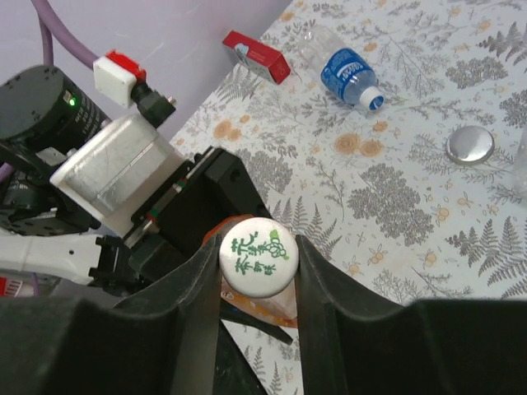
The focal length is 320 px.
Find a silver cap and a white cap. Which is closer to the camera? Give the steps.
Silver cap: at (471, 144), depth ~ 40.6 cm
White cap: at (258, 250), depth ~ 12.1 cm
Depths: 12.1 < 40.6
Closer: white cap
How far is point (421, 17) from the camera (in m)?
0.536
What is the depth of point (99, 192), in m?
0.138
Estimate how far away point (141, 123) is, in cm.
13.9
